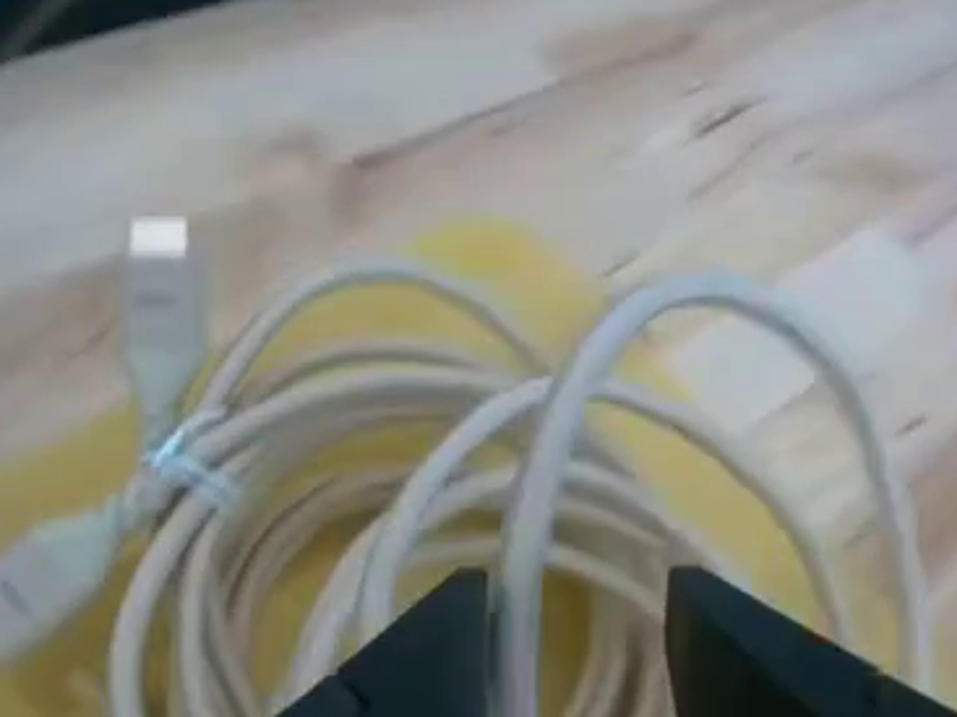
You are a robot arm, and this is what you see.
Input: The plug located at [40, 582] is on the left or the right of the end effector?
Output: I'd say left.
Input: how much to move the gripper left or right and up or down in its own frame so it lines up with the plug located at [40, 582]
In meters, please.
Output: Move the gripper 0.117m left and 0.035m down.
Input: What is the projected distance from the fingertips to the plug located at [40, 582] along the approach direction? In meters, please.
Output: That'd be 0.074m.
